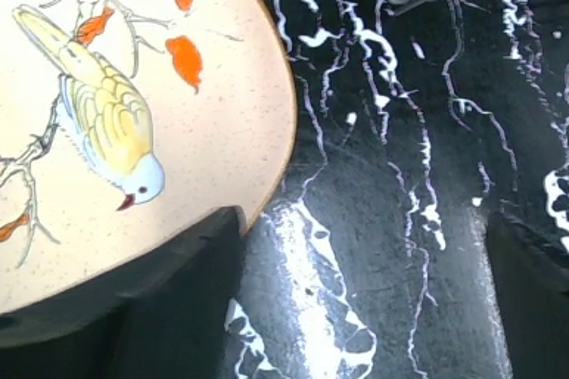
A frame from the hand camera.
<question>Which side of the fingers is the orange bird-and-branch plate near [60, 89] on, and how far over?</question>
<answer>Left by 142 mm</answer>
<question>Would the orange bird-and-branch plate near [60, 89] remain out ahead of the end effector after it moves 48 mm forward? (yes/no)</question>
<answer>Yes</answer>
